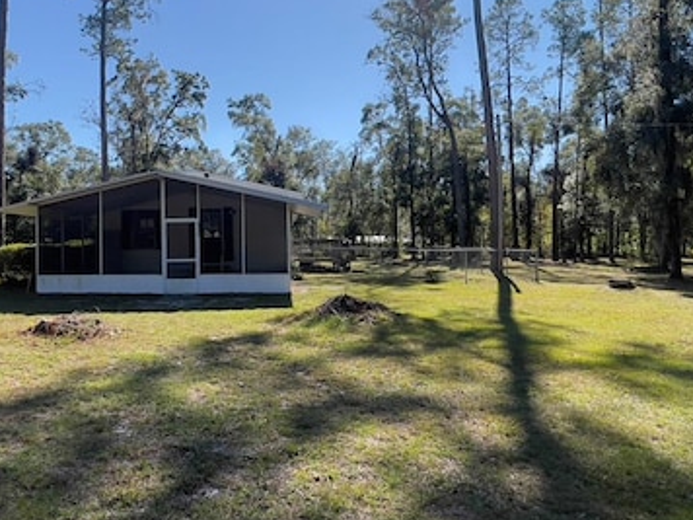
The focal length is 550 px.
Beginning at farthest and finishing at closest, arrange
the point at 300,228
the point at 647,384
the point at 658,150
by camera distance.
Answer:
the point at 300,228
the point at 658,150
the point at 647,384

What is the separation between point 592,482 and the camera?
347cm

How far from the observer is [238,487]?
3145 millimetres

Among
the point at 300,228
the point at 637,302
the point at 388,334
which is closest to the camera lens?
the point at 388,334

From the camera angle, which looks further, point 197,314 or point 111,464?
point 197,314

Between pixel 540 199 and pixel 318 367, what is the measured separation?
43.1 meters

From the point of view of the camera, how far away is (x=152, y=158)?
101ft

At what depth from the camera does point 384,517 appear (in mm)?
2901

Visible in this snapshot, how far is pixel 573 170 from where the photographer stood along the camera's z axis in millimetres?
36267

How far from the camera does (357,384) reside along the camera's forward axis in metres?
5.34

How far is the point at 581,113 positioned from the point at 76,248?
908 inches

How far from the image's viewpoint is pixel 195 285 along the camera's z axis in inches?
504

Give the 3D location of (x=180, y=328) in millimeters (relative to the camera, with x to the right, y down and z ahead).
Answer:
(-2537, 1026, 8155)

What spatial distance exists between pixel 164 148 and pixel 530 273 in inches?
836

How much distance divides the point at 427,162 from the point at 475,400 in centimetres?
3494

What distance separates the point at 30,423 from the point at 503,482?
3326 millimetres

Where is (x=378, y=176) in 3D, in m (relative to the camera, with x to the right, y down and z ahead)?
(2.23, -6.44, 42.83)

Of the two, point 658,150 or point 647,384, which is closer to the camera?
point 647,384

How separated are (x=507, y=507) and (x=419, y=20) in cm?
2447

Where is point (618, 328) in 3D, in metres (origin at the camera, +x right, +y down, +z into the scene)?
(3.95, 0.99, 8.85)

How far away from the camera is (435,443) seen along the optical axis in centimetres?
394

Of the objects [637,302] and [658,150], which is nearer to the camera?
[637,302]

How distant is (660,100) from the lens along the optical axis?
61.6 feet
